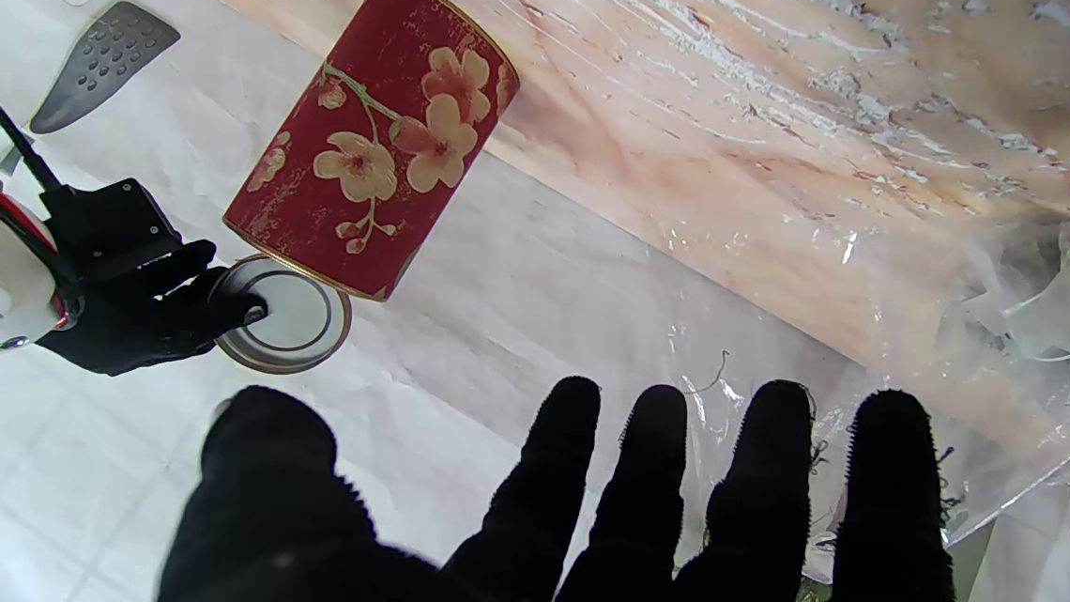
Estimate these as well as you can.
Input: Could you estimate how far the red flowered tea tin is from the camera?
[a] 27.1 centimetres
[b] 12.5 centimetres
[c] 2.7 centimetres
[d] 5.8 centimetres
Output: a
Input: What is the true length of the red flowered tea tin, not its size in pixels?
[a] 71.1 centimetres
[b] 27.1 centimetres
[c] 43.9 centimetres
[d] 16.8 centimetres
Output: d
